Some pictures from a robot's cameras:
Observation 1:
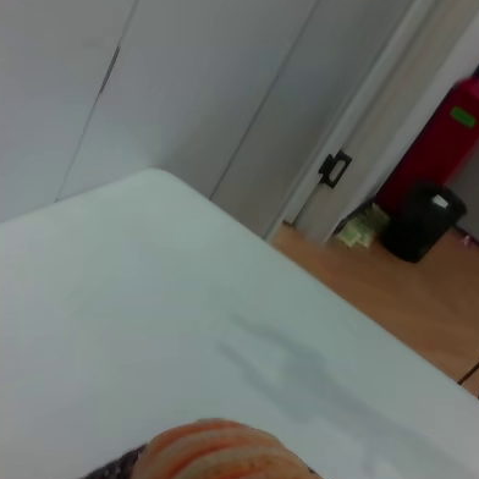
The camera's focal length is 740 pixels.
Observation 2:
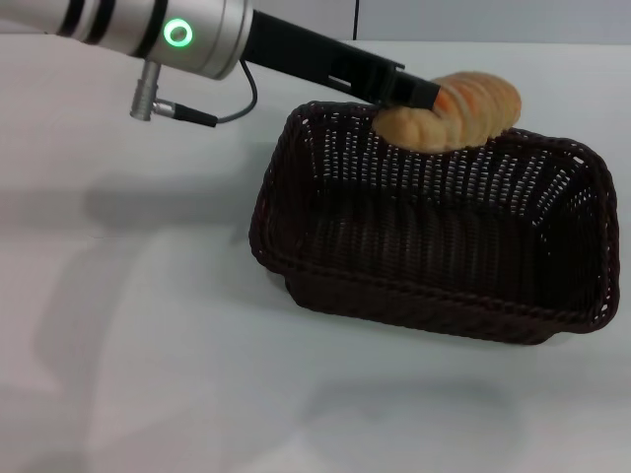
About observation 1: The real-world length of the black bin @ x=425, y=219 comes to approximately 0.3 m.
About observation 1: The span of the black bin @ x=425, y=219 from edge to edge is 0.2 m.
